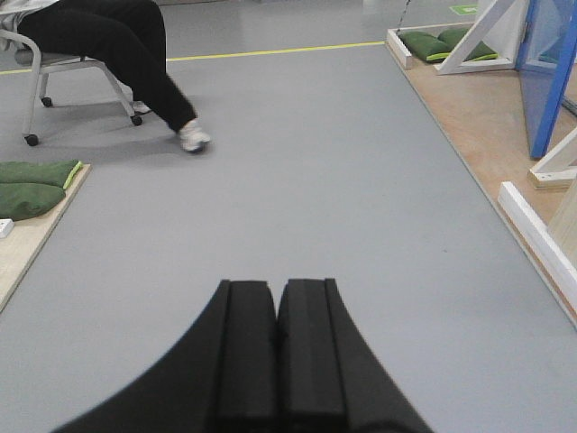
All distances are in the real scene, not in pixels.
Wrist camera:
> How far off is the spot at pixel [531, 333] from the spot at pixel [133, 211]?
Approximately 1.33 m.
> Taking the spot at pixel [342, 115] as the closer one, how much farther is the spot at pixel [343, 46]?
Depth difference is 0.84 m.
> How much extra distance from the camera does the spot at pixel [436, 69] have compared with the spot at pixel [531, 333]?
It's 1.37 m deeper.
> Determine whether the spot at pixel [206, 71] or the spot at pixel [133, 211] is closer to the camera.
The spot at pixel [133, 211] is nearer the lens.
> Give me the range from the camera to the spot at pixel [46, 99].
The camera is 2.64 m from the spot at pixel [46, 99].
